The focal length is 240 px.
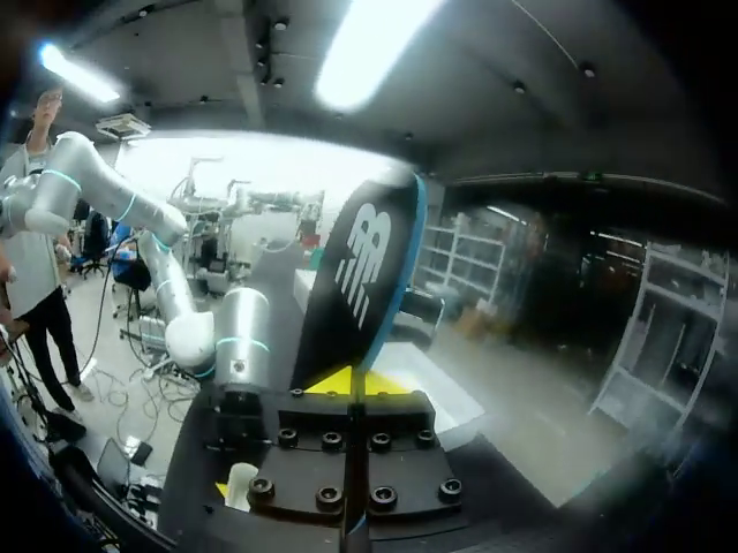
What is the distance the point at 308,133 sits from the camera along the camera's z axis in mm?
3922

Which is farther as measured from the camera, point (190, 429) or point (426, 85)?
point (426, 85)

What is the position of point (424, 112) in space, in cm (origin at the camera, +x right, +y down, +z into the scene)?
(99.0, -258.9, 308.4)

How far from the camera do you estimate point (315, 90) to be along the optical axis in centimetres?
294.6

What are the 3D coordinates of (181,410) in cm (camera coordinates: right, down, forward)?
(-112.4, 83.2, 103.8)

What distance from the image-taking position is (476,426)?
43.5cm

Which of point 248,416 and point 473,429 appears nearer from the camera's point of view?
point 248,416

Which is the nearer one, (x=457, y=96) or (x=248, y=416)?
(x=248, y=416)

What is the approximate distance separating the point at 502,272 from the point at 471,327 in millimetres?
853

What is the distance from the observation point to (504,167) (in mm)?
3182

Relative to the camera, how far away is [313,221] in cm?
160.6

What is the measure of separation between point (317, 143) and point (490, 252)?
3550 mm

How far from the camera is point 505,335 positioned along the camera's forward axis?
296.3 cm

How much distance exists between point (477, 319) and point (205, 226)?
430.9cm

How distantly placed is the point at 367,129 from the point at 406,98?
1.487 m

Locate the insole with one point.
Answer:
[363,283]

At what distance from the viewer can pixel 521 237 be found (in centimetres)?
266.8

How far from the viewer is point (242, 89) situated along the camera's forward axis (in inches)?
99.16
